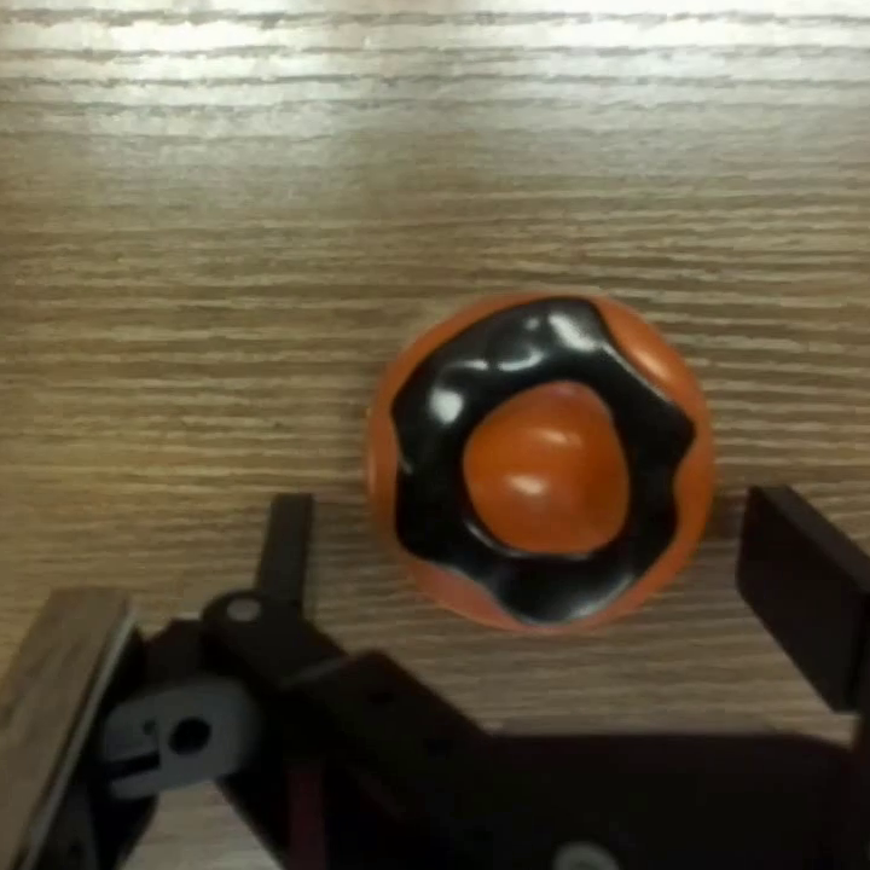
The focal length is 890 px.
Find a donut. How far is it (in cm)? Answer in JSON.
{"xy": [543, 464], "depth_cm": 14.8}
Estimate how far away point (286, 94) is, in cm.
16.5
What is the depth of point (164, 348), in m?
0.175
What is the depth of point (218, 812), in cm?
19.5
